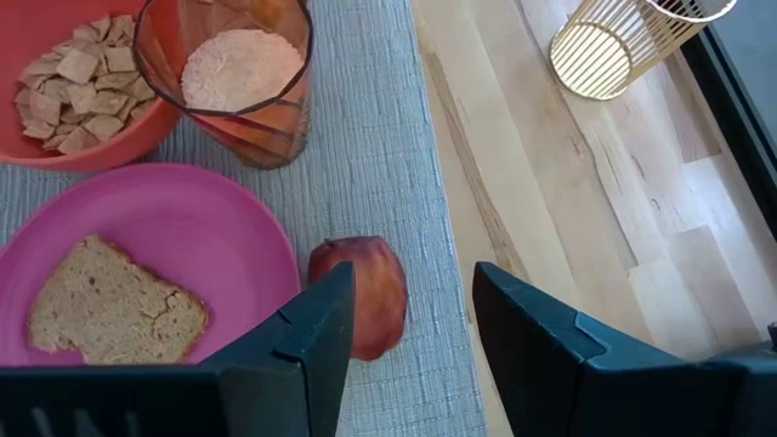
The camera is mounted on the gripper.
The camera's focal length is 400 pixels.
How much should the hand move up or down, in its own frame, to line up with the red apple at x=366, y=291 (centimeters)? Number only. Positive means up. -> -5.9
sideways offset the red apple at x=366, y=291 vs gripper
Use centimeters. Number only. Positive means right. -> -2.2
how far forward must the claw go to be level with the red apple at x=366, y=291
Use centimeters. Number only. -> 9.8
